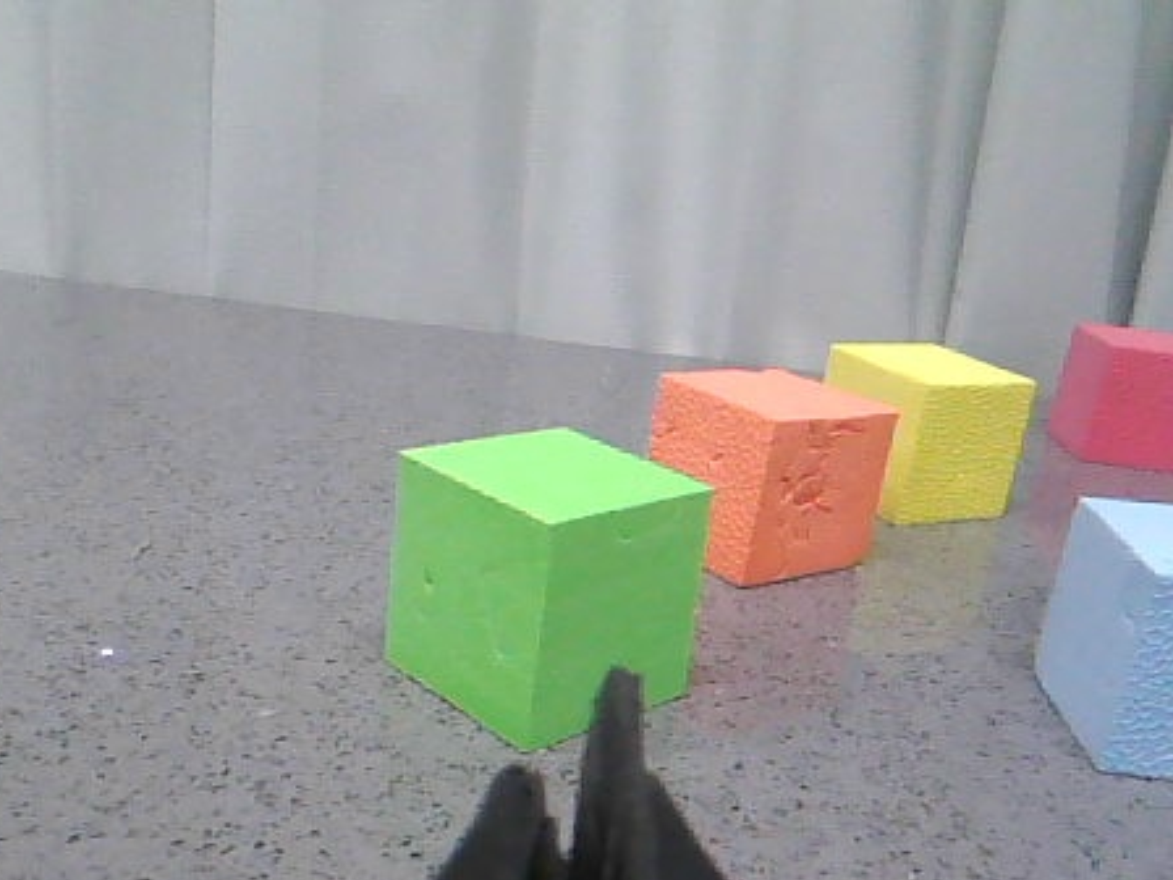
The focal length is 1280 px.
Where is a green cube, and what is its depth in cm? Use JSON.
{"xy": [543, 580], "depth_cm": 30.3}
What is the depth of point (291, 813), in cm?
28.4
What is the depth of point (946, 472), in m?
0.52
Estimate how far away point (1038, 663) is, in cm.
39.9
